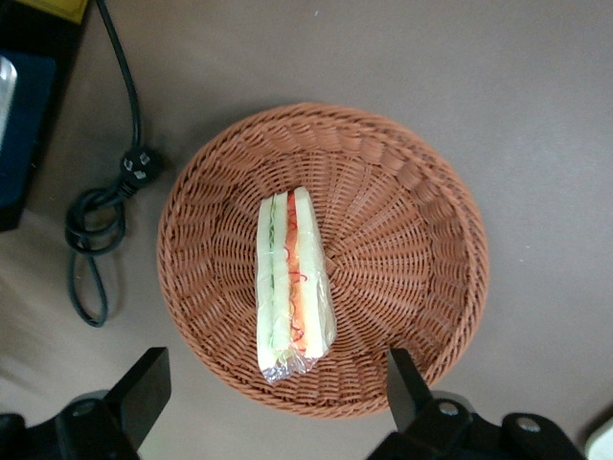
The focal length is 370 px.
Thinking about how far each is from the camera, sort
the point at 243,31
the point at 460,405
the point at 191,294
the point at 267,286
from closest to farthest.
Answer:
the point at 460,405
the point at 267,286
the point at 243,31
the point at 191,294

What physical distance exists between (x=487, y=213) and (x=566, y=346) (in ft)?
0.528

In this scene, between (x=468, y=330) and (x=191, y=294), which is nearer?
(x=468, y=330)

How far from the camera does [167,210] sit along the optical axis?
1.095 feet

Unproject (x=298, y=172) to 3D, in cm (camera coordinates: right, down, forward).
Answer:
(-1.0, -5.9, 34.8)

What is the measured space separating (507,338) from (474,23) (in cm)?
29.4

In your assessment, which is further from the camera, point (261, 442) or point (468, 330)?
point (261, 442)

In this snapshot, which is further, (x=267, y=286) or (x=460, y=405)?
(x=267, y=286)

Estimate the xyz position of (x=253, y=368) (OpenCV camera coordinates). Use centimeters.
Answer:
(-5.8, 13.8, 38.3)

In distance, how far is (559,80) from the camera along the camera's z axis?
304mm

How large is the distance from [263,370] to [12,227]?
0.336m

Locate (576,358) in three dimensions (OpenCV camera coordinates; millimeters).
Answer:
(266, 123, 368)

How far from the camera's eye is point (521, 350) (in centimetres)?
37.4

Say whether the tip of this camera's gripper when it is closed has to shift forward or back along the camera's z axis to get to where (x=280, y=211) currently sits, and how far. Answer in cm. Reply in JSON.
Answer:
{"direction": "forward", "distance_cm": 16.7}

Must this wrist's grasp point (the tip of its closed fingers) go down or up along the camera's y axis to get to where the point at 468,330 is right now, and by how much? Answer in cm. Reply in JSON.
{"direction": "down", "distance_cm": 2.9}

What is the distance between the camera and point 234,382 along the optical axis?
1.216 feet

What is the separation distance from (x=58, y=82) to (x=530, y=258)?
472 millimetres

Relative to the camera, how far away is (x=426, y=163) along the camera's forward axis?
287 millimetres

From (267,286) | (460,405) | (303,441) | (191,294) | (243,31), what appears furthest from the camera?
(303,441)

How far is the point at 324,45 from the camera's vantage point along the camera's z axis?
32.3 centimetres

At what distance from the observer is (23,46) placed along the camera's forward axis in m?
0.295

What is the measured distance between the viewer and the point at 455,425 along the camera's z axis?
9.7 cm

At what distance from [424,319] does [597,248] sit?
0.549ft

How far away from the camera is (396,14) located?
30.9cm

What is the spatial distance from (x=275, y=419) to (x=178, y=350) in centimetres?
14.2

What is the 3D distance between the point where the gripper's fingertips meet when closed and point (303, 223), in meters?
0.164

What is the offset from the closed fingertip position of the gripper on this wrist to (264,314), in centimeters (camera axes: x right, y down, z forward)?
(-2.2, 1.0, 12.6)
